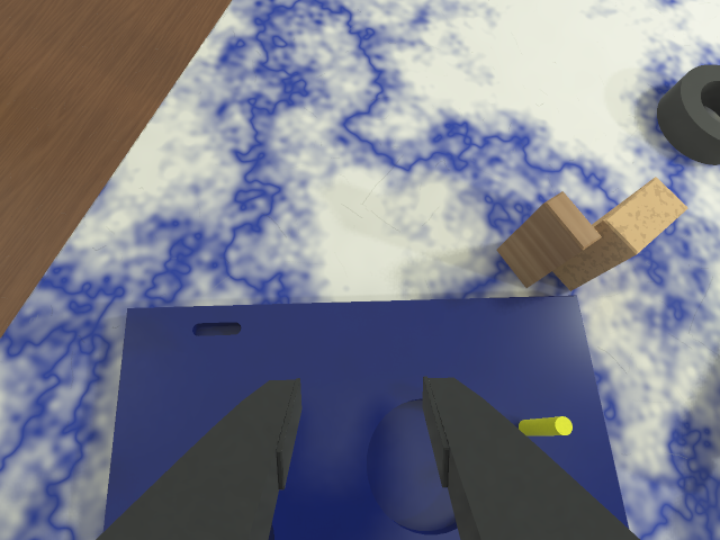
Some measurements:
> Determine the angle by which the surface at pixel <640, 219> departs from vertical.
Approximately 90 deg.
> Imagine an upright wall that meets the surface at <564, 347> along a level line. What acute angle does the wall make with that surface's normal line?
Approximately 0 deg.
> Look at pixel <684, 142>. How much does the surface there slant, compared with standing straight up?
Approximately 0 deg.
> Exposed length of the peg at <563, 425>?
Approximately 1.2 inches.
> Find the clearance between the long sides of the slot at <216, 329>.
Approximately 0.2 inches.
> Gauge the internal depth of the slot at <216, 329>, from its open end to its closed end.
Approximately 0.3 inches.
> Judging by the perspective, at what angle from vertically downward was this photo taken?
Approximately 21 deg.
